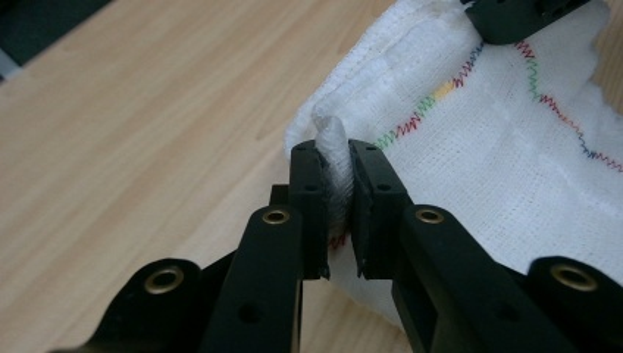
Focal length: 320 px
Is it the case that the surface at column 6, row 184 is closer to the camera than the surface at column 397, row 103?
(A) Yes
(B) No
(B) No
what is distance of the surface at column 143, row 187 to the camera
(A) 7 inches
(B) 5 inches
(A) 7 inches
Tell me the distance from the camera to the surface at column 156, row 219.
(A) 3 inches
(B) 1 inch
(C) 13 inches
(D) 6 inches
(D) 6 inches
what depth is the surface at column 523, row 127 at
(A) 5 inches
(B) 4 inches
(C) 7 inches
(A) 5 inches
From this vantage point, how far off is the surface at column 31, row 284?
(A) 10 inches
(B) 3 inches
(C) 2 inches
(D) 6 inches
(D) 6 inches
What's the distance to the surface at column 409, row 221 from the camera position? A rough figure will do.
3 inches
